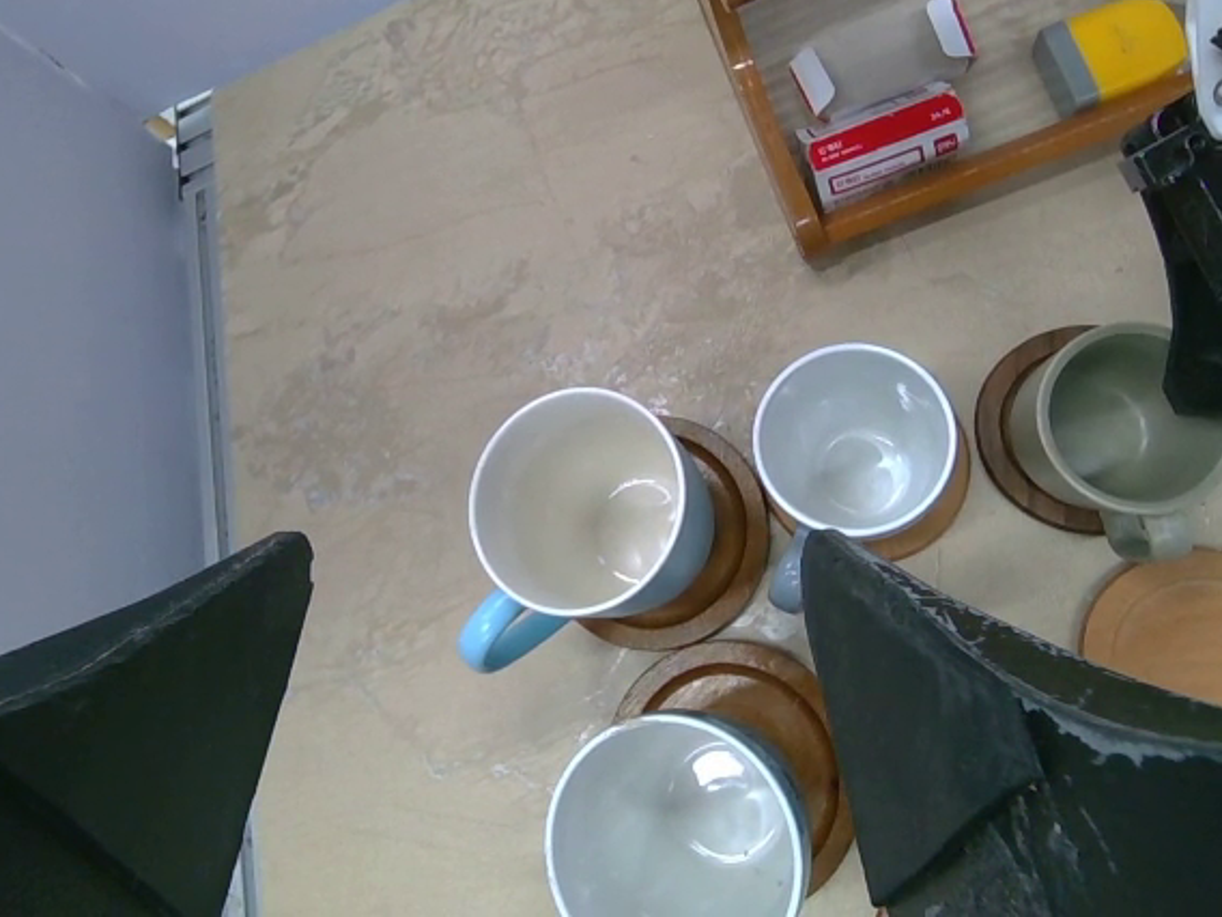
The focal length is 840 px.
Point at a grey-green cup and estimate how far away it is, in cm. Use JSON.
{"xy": [1098, 438], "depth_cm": 33.7}
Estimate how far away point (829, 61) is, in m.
0.421
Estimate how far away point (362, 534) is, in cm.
45.6
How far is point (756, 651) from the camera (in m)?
0.365
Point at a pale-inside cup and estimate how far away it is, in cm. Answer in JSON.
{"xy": [668, 825], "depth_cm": 34.1}
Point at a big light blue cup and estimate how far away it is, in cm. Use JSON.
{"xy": [592, 509], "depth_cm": 39.0}
